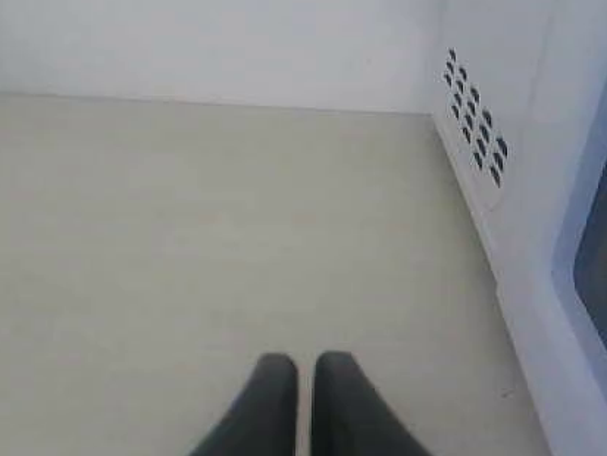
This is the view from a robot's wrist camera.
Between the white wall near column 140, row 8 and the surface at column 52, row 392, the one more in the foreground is the surface at column 52, row 392.
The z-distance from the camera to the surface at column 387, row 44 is 581 millimeters.
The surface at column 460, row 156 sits 485 millimeters from the camera.
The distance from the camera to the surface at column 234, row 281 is 437 millimeters.
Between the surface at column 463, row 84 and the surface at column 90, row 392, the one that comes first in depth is the surface at column 90, row 392.
